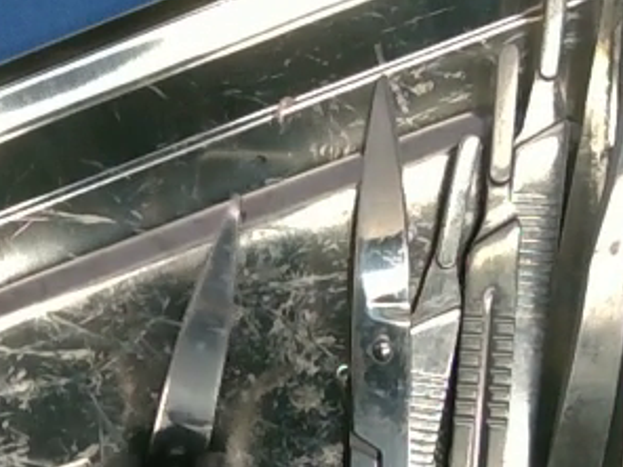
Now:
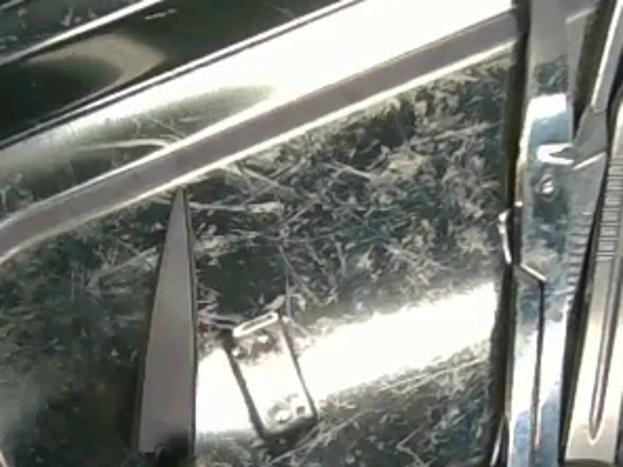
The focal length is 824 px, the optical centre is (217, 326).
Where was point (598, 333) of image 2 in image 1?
out of view
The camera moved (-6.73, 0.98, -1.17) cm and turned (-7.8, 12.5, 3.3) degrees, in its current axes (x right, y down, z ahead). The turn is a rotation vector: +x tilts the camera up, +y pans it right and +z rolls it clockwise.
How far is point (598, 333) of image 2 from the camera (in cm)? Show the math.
Match in image 1: out of view, so can't triangulate
Depth by eye ~ 17.2 cm
